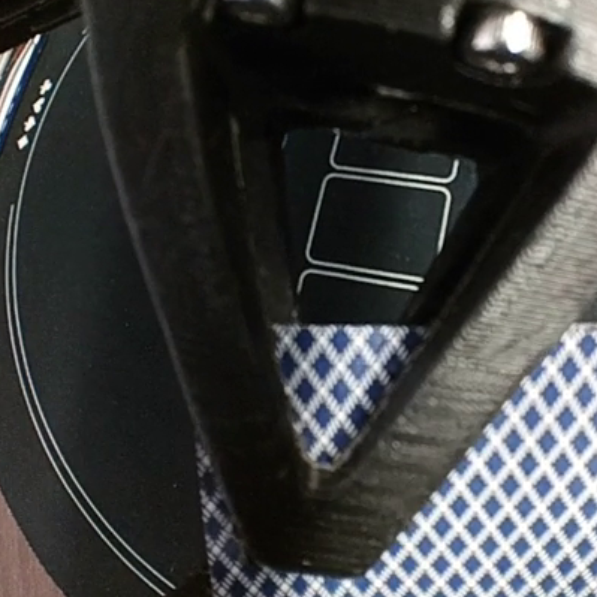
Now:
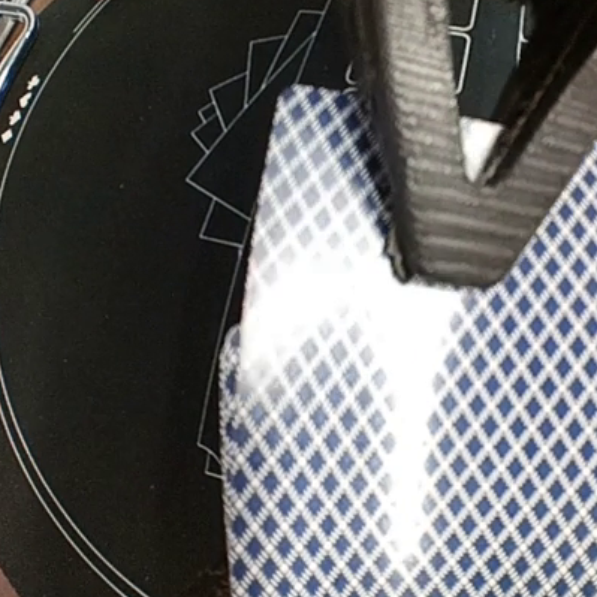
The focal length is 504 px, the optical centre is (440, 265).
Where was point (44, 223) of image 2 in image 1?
[63, 230]
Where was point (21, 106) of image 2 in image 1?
[35, 112]
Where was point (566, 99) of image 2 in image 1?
moved
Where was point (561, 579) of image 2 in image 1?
out of view
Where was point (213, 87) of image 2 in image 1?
hidden
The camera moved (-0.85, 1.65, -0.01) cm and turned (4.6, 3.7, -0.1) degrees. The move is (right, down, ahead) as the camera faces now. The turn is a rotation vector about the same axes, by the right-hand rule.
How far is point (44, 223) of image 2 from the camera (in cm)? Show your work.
Match in image 1: (63, 230)
Lens distortion: too large to triangulate
Estimated depth ≈ 17.1 cm
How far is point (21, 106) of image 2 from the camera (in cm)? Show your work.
Match in image 1: (35, 112)
Lens distortion: too large to triangulate
Estimated depth ≈ 19.0 cm
